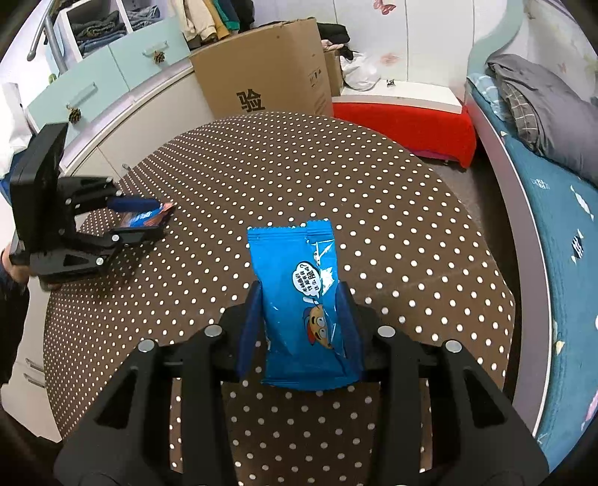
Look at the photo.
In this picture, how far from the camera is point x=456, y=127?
Around 0.863 m.

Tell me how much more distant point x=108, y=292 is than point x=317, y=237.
It's 0.047 m deeper.

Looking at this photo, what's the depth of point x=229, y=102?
It's roughly 0.804 m from the lens.

